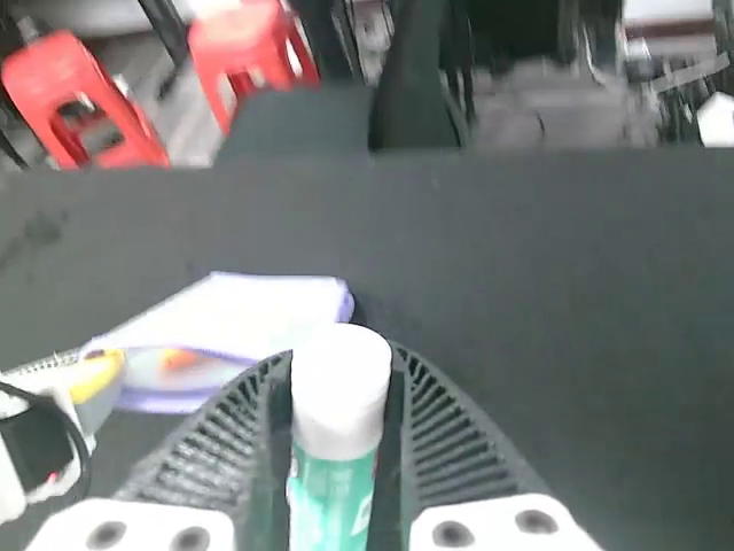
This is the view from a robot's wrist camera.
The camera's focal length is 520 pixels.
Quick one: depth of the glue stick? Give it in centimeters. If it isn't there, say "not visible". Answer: 11.4cm.
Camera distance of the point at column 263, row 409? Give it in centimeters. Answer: 10.0cm.
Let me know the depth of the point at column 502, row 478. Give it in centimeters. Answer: 8.5cm.
